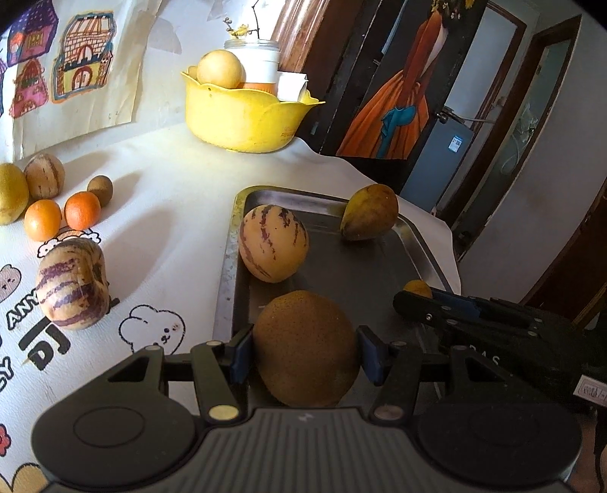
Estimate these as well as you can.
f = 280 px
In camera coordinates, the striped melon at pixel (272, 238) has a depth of 18.3 cm.
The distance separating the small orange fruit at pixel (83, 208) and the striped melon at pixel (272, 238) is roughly 15.7 cm.
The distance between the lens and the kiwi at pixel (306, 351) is 11.4 cm.
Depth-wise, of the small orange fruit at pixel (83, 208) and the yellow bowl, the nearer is the small orange fruit.
